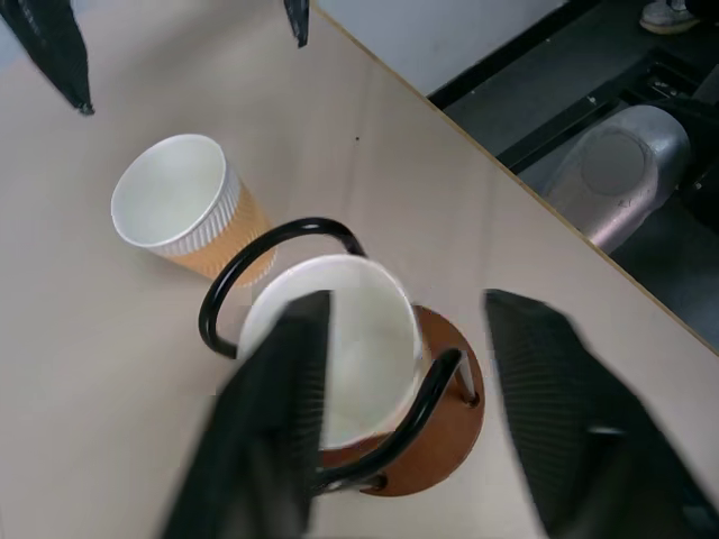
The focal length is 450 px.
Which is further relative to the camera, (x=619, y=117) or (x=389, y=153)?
(x=619, y=117)

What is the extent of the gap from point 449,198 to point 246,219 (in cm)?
12.8

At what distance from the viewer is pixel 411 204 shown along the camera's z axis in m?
0.289

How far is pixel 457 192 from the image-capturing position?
28.3cm

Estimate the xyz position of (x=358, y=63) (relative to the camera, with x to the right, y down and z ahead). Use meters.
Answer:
(-0.001, -0.164, 0.345)

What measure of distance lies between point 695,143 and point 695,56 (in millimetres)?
863

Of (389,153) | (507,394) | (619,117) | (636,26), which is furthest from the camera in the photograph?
(636,26)

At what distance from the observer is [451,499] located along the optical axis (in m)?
0.223

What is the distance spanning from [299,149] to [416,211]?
106 millimetres

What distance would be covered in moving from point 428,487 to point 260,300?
0.134m

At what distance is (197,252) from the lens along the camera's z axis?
24.1 centimetres

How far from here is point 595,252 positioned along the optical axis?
24.8 centimetres

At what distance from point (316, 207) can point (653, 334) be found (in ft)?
0.703

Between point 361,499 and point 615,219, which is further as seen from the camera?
point 615,219

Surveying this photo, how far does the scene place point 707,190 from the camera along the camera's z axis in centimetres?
32.8

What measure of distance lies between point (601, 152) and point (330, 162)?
243 millimetres

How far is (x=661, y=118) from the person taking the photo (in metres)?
0.357

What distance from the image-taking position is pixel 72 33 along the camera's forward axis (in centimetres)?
14.8

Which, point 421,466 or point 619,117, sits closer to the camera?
point 421,466

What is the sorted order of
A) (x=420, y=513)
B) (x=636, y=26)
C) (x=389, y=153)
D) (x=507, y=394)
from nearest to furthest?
(x=507, y=394)
(x=420, y=513)
(x=389, y=153)
(x=636, y=26)

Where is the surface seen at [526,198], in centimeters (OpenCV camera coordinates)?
(10.1, -4.5, 27.0)

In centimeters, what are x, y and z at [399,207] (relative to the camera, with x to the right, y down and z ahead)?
(2.5, -4.3, 29.1)

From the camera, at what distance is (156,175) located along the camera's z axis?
248mm
